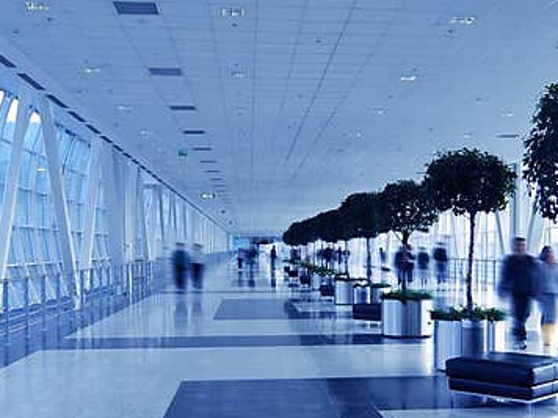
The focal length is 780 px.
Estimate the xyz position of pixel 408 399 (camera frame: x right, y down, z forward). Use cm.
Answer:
(134, 197, 784)

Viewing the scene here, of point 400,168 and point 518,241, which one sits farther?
point 400,168

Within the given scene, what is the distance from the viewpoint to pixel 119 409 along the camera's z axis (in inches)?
298

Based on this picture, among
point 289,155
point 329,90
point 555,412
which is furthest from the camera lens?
point 289,155

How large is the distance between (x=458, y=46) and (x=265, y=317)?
755 centimetres

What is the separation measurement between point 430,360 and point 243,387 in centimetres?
314

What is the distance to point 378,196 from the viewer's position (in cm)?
1732

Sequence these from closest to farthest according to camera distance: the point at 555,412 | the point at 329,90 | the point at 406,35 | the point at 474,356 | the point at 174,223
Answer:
the point at 555,412
the point at 474,356
the point at 406,35
the point at 329,90
the point at 174,223

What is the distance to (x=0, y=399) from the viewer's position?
26.5 feet

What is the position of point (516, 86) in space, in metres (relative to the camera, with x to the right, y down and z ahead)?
(5.02, -2.52, 16.81)

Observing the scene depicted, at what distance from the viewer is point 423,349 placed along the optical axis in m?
11.9

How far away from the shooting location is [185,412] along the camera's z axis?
740 centimetres

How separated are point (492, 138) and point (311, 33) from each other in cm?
1257

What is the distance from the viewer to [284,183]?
3944 centimetres

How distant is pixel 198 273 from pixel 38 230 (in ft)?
20.7

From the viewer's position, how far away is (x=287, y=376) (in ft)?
30.7

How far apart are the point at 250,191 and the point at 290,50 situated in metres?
30.4

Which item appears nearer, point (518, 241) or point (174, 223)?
point (518, 241)

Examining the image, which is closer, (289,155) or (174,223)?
(289,155)

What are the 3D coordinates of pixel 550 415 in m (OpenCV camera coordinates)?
(2.54, 1.93, 7.02)

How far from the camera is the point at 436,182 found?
36.0ft

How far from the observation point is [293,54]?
14.2m

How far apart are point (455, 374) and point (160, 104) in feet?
42.2
